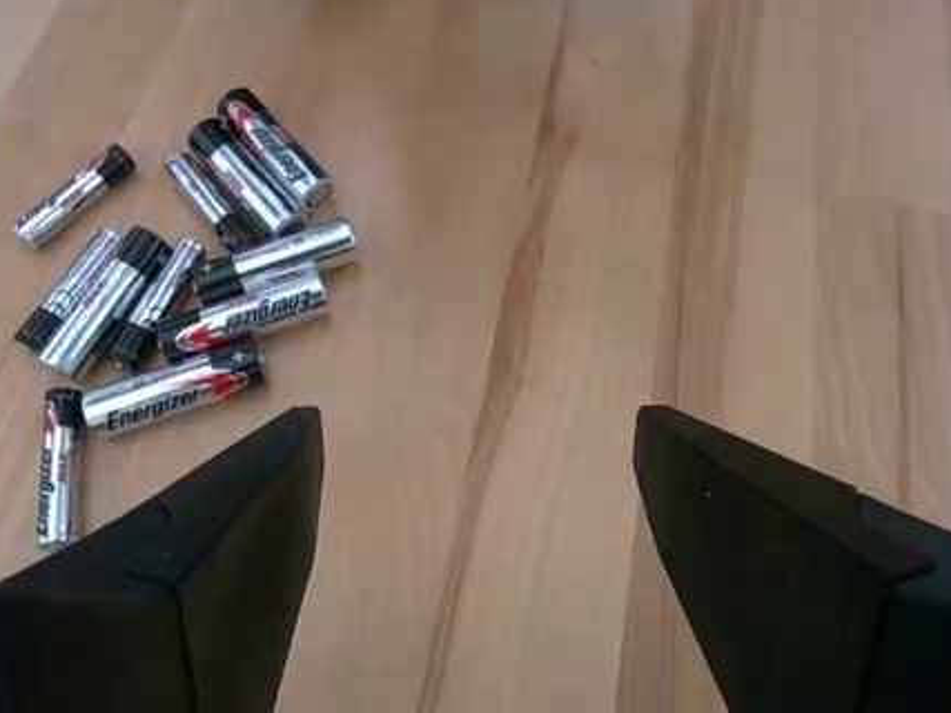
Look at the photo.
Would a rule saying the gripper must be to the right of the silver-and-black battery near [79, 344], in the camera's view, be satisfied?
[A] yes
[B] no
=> A
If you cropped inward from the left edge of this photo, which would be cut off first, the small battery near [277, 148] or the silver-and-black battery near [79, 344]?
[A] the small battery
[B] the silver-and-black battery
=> B
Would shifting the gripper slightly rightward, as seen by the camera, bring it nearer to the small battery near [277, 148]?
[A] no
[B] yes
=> A
